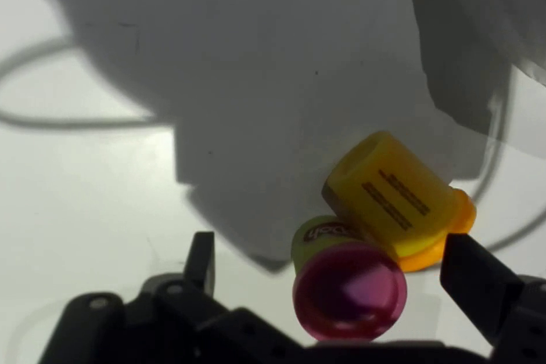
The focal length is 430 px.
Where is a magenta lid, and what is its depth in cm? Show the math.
Pixel: (349, 291)
Edges: (293, 291), (406, 291)
Size in the image = 406 - 293 = 113 px
Real size ≈ 5.0 cm
Depth = focal length * real size / size in the image = 430 * 5.0 / 113 = 19.0 cm
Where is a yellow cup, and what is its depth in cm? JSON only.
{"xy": [385, 193], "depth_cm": 19.1}
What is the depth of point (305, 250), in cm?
21.0
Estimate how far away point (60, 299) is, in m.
0.247
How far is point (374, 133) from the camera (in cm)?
22.2
